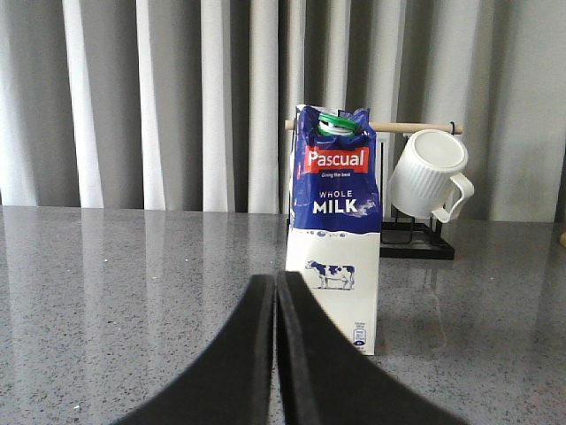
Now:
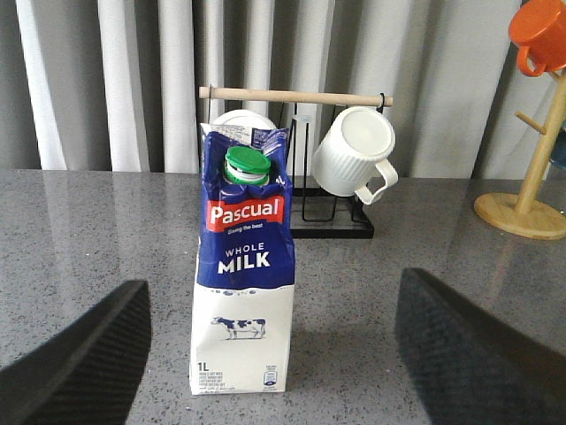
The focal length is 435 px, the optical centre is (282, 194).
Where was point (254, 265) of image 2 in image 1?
[343, 210]
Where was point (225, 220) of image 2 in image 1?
[319, 163]
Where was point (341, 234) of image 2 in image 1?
[420, 254]
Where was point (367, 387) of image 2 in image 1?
[458, 359]
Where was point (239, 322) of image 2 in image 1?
[330, 268]
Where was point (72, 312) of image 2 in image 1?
[176, 294]
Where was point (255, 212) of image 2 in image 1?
[343, 162]
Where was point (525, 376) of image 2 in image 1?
on the gripper
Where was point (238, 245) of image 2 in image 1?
[329, 190]
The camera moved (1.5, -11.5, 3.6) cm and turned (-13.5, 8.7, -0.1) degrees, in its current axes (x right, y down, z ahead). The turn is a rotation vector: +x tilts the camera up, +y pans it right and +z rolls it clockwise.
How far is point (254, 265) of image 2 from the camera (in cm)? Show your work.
In image 1: (343, 210)
Lens distortion: small
Without the rotation = (343, 210) rotated by (13.5, -8.7, 0.1) degrees = (277, 107)
Parallax in y = 107 − 265 = -158 px
Pixels from centre = 107 − 194 = -87 px
Depth = (focal length × move down − pixels from centre × move ahead) / parallax = (435 × (-11.5) − (-87) × 3.6) / (-158) = (-5002.5 − (-313.2)) / (-158) = -4689.3 / (-158) = 29.7 cm
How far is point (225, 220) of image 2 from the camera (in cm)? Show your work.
In image 1: (319, 163)
Lens distortion: small
Without the rotation = (319, 163) rotated by (13.5, -8.7, 0.1) degrees = (253, 56)
Parallax in y = 56 − 220 = -164 px
Pixels from centre = 56 − 194 = -138 px
Depth = (focal length × move down − pixels from centre × move ahead) / parallax = (435 × (-11.5) − (-138) × 3.6) / (-164) = (-5002.5 − (-496.8)) / (-164) = -4505.7 / (-164) = 27.5 cm
